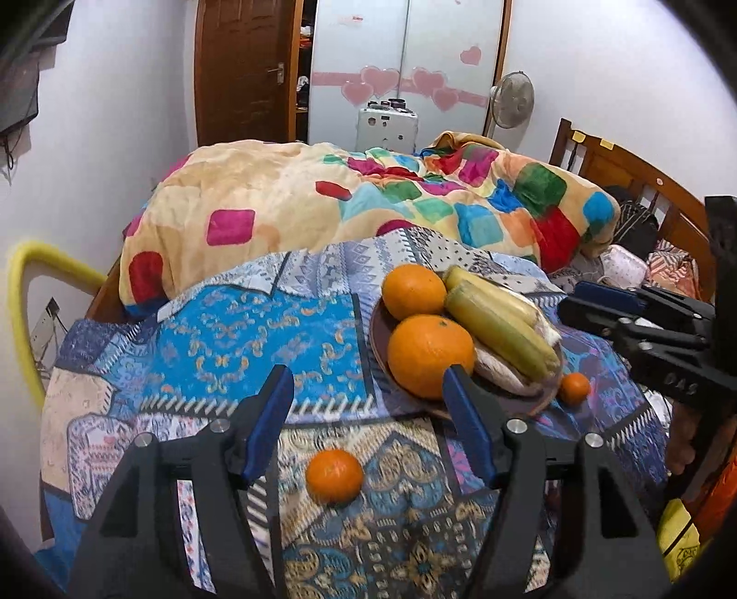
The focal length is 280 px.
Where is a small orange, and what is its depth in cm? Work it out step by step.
Location: (413, 290)
Opposite edges: (382, 295), (444, 285)
Size in the image = √((444 − 382)² + (295 − 285)²) = 63 px
Real size ≈ 5.9 cm
Distance = focal length × real size / size in the image = 280 × 5.9 / 63 = 26.2 cm
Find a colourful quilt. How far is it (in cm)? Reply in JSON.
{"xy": [239, 202], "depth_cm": 49.8}
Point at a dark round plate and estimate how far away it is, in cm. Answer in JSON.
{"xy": [382, 323], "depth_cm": 26.4}
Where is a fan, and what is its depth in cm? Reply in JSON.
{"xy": [510, 98], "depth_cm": 125.3}
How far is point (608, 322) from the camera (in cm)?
11.8
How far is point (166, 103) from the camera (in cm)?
134.0
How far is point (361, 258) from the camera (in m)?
0.445
